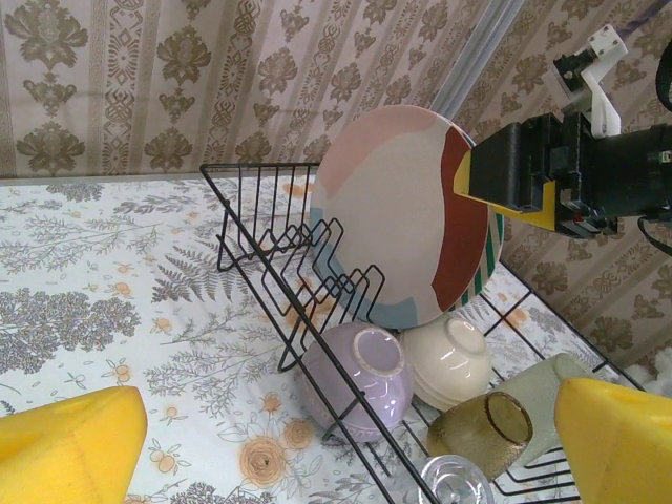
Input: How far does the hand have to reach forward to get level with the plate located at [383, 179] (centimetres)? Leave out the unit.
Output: 39.2
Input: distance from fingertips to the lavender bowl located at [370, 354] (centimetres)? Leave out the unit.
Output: 28.0
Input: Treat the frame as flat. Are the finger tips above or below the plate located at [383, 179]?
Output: below
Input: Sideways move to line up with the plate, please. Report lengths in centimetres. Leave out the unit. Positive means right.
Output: 4.8
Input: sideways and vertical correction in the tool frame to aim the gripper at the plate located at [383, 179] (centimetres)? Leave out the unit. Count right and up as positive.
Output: (4.8, -5.8)
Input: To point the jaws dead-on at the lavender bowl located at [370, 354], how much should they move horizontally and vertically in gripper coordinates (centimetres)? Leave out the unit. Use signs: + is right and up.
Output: (2.5, -17.0)
